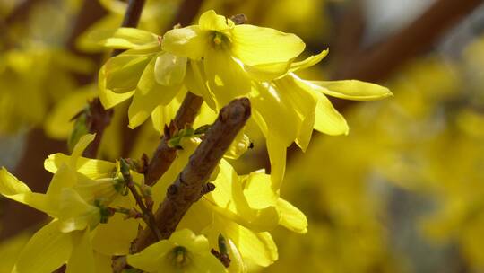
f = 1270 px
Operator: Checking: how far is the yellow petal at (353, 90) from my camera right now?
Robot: It's about 261 millimeters away.
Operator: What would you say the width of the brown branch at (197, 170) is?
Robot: Approximately 5 millimeters.
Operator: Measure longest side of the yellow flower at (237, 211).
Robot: 29 millimeters end to end.
